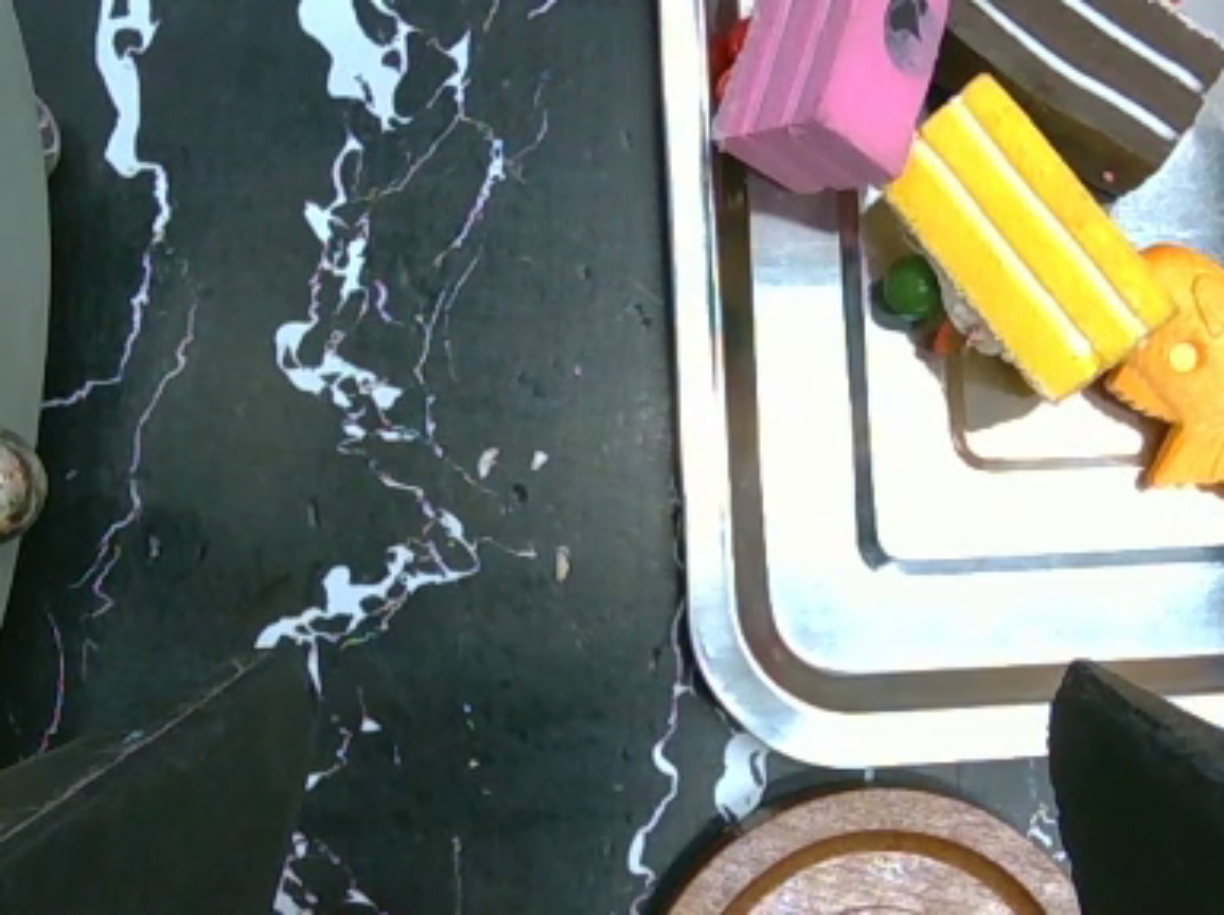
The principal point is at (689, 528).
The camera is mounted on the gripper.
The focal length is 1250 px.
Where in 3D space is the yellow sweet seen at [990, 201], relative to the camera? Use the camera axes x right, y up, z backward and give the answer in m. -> (0.062, 0.068, -0.258)
